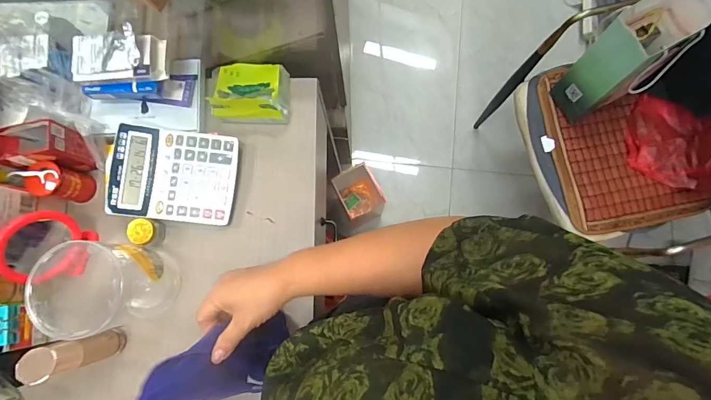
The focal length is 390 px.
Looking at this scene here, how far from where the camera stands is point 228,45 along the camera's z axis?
682mm

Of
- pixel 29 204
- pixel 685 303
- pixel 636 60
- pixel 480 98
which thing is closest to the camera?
pixel 685 303

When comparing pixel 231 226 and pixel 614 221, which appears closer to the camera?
pixel 231 226

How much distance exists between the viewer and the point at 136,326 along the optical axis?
1.941ft

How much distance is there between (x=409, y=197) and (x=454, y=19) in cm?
73.2

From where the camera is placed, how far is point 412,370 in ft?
0.77

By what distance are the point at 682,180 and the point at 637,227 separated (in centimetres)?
15.7

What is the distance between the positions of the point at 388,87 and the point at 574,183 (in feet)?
2.67

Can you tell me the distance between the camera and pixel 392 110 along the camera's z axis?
5.060 ft

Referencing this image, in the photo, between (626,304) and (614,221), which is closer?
(626,304)

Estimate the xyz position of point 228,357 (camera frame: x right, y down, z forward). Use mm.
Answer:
(-142, 177, 434)

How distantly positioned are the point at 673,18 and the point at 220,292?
106.4 centimetres

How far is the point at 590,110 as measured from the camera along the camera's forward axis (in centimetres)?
98.3

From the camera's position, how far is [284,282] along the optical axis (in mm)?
414

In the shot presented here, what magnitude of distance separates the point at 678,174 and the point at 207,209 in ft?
3.59

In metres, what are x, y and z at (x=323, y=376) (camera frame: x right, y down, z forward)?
(-0.024, 0.131, 0.286)

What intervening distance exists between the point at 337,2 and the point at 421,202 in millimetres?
752

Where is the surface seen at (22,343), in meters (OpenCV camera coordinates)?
(-0.460, 0.198, 0.539)

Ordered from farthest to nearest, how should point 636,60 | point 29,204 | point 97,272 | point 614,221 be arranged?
1. point 614,221
2. point 636,60
3. point 97,272
4. point 29,204

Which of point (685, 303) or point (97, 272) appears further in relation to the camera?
point (97, 272)

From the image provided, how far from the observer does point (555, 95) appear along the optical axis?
3.312ft

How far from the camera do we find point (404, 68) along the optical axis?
1521mm

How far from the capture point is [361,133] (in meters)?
1.58
